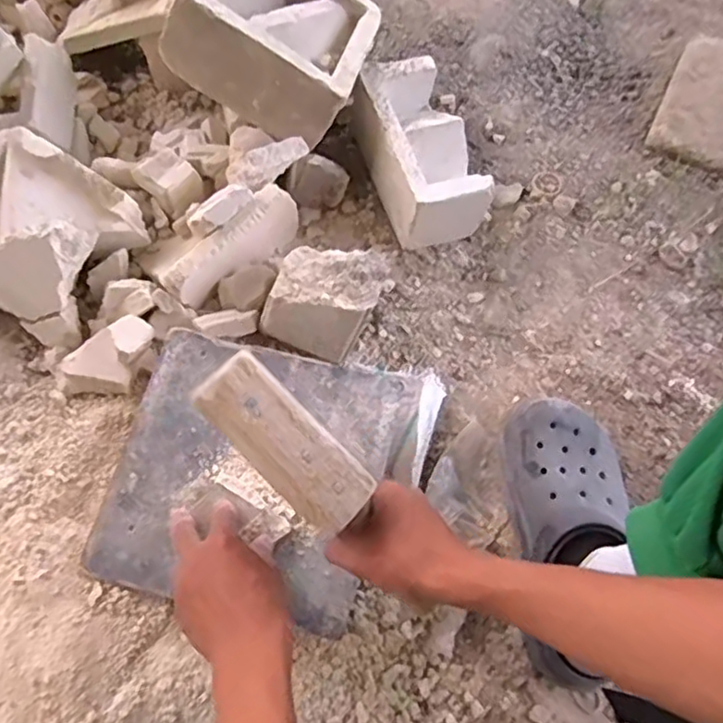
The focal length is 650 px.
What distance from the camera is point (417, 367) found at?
29.00 inches

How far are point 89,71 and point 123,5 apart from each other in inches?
4.29

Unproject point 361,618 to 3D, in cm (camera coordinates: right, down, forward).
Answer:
(0.0, 23.8, 60.2)

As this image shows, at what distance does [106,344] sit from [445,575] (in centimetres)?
41.1

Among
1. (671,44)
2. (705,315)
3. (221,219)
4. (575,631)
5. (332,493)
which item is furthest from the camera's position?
(671,44)

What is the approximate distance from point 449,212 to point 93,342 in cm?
44.8

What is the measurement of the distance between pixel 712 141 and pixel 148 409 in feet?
2.412

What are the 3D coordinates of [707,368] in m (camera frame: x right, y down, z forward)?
(0.395, 0.008, 0.741)

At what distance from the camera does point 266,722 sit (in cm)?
35.0

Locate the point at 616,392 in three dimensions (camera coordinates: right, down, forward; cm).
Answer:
(28.4, 3.5, 72.4)

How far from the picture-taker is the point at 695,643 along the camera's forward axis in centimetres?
34.8

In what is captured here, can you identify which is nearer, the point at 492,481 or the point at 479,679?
the point at 479,679

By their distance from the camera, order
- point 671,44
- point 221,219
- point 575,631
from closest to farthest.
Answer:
point 575,631 < point 221,219 < point 671,44

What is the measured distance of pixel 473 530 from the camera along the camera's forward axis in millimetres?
655

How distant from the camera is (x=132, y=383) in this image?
0.663 m

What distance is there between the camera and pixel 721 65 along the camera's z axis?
0.831 meters

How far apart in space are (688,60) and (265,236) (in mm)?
595

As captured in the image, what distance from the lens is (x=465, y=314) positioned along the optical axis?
0.770 meters

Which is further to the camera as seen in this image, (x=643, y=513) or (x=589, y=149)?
(x=589, y=149)

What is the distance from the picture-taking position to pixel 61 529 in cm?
58.3

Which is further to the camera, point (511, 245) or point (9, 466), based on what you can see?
point (511, 245)

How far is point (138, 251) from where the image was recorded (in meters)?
0.752

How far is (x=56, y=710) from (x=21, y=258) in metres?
0.422
